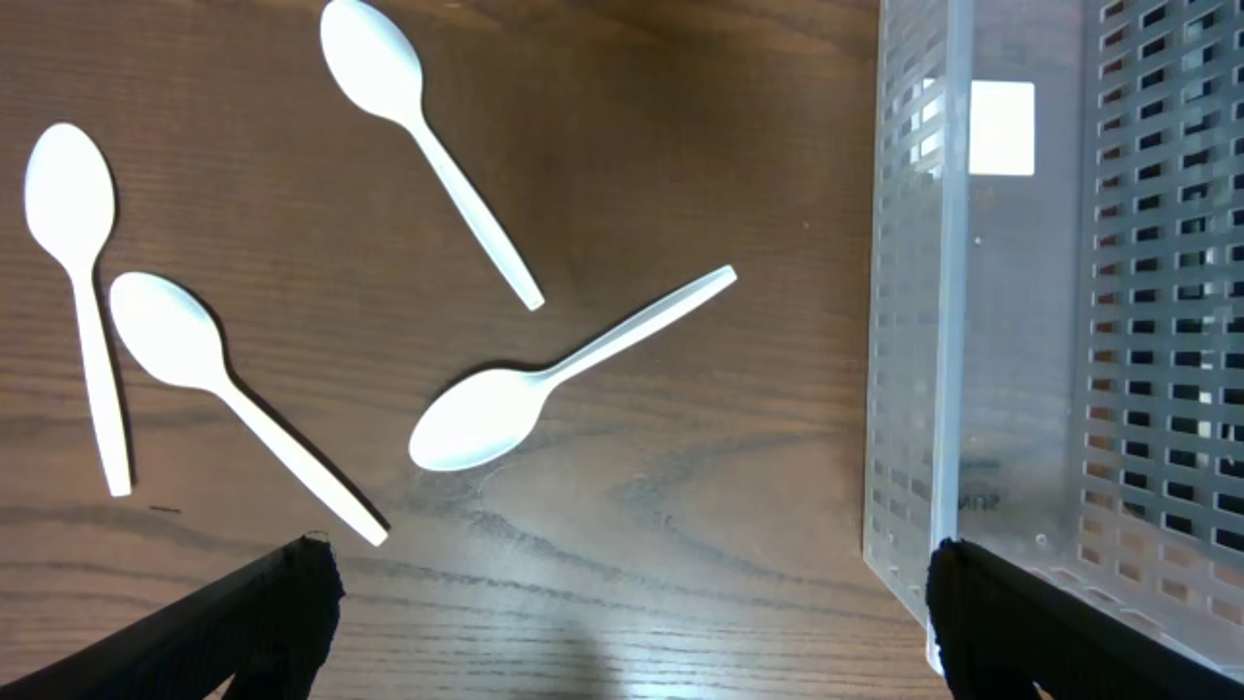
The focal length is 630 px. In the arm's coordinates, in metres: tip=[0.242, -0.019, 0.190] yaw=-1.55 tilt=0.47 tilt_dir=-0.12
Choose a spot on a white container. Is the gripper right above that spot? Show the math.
White container: at (1056, 327)
Where the gripper would land: (594, 424)
Offset right in the picture ~ 0.226 m
Offset up in the picture ~ 0.048 m
Picture right, in the arm's axes = (cos(yaw), sin(yaw)) = (cos(-1.55), sin(-1.55)) = (0.021, -1.000)
Picture up, in the arm's axes = (-sin(yaw), cos(yaw)) = (1.000, 0.021)
Move = offset right * picture right + offset up * picture up = 0.226 * (0.021, -1.000) + 0.048 * (1.000, 0.021) = (0.053, -0.225) m
Target = tip + move = (0.242, -0.019) + (0.053, -0.225) = (0.295, -0.244) m
Distance to move = sqrt(0.053**2 + (-0.225)**2) = 0.231 m
Lined up (within 0.02 m)? 0.231 >= 0.02, so no
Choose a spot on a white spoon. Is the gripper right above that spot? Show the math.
White spoon: at (166, 327)
Where the gripper would land: (594, 424)
Offset right in the picture ~ -0.195 m
Offset up in the picture ~ 0.045 m
Picture right, in the arm's axes = (cos(yaw), sin(yaw)) = (cos(-1.55), sin(-1.55)) = (0.021, -1.000)
Picture up, in the arm's axes = (-sin(yaw), cos(yaw)) = (1.000, 0.021)
Move = offset right * picture right + offset up * picture up = -0.195 * (0.021, -1.000) + 0.045 * (1.000, 0.021) = (0.041, 0.196) m
Target = tip + move = (0.242, -0.019) + (0.041, 0.196) = (0.283, 0.177) m
Distance to move = sqrt(0.041**2 + 0.196**2) = 0.200 m
Lined up (within 0.02 m)? 0.200 >= 0.02, so no
